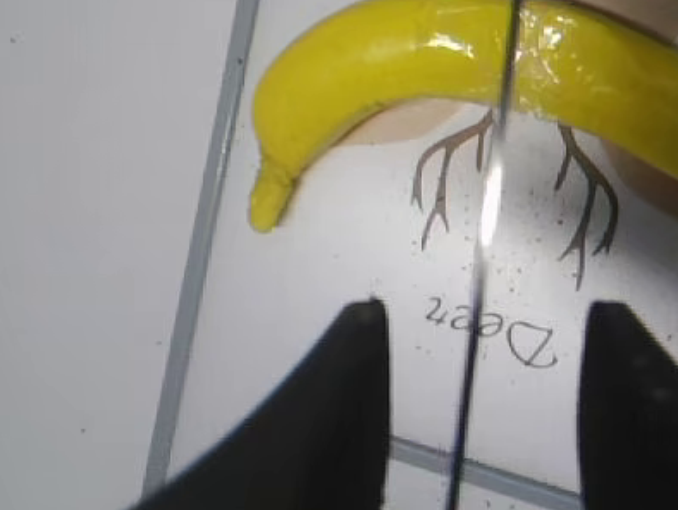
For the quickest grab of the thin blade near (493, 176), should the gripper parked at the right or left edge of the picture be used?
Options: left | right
right
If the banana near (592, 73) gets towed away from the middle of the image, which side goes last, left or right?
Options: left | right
left
